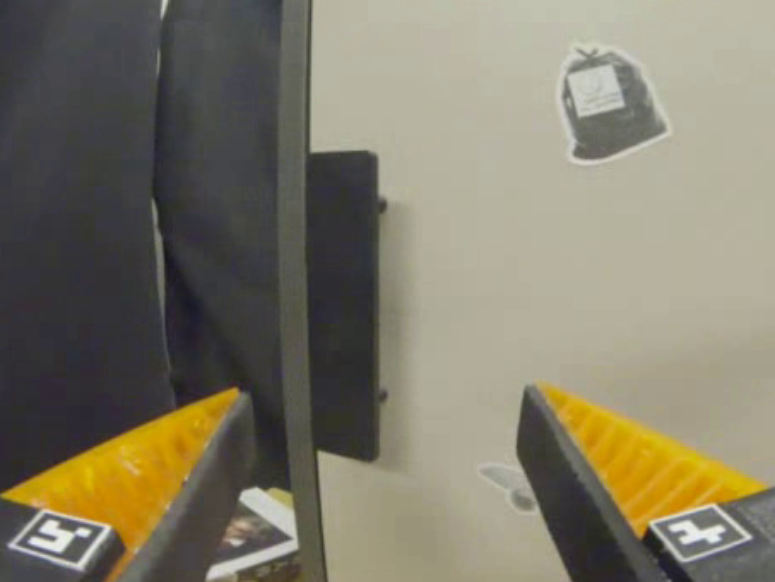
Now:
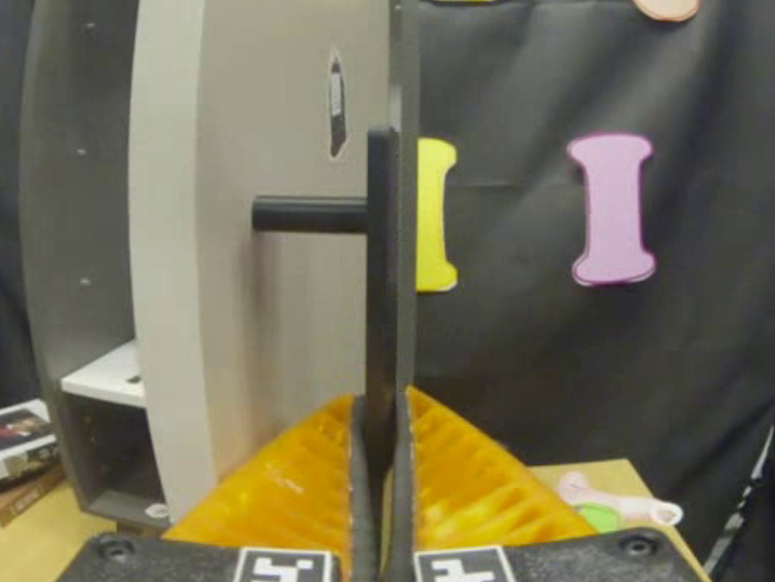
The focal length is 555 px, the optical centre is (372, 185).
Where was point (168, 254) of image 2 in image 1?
moved
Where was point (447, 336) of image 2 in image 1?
hidden
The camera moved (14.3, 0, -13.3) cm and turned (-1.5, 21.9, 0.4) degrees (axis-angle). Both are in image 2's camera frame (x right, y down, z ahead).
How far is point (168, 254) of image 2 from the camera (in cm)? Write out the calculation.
Match in image 1: it moved, so can't triangulate
Depth: about 10.9 cm
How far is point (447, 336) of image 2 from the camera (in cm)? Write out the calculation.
Match in image 1: hidden, so can't triangulate
Depth: about 99.5 cm
